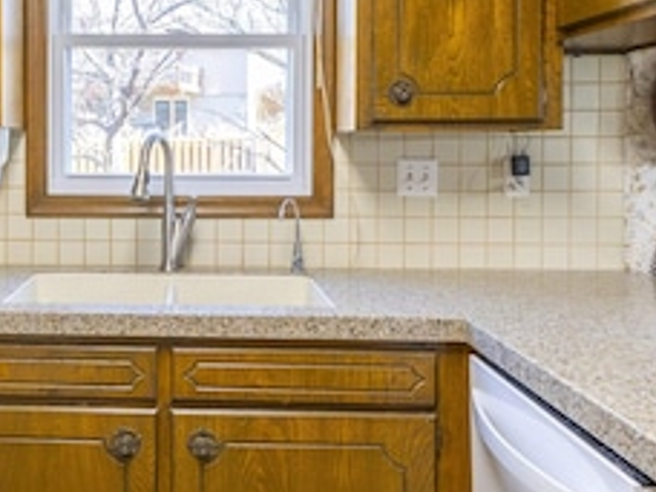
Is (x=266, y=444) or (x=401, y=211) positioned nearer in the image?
(x=266, y=444)

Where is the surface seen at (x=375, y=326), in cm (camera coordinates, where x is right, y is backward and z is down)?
(8, -186, 16)

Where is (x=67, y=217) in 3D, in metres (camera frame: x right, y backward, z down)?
(-0.73, -2.36, -0.08)

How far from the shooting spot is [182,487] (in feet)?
6.12

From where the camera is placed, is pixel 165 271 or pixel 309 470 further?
pixel 165 271

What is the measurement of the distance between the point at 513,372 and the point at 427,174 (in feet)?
3.08

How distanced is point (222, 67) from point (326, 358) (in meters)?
1.01

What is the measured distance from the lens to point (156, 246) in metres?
2.41

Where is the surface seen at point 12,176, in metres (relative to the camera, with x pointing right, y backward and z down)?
(-0.87, -2.32, -0.19)

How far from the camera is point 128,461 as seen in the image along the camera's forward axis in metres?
1.85

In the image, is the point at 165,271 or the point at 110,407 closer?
the point at 110,407

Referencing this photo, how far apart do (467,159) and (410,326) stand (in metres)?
0.77

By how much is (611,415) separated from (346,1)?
1.36 meters

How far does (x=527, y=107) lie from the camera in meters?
2.22

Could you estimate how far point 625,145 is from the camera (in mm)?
2526

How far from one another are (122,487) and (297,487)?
1.20ft

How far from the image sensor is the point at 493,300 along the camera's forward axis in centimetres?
205

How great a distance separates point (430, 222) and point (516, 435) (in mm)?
992

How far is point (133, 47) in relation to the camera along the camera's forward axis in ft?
8.02

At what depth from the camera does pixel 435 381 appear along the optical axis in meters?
1.92

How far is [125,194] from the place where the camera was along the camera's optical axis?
2.43 m
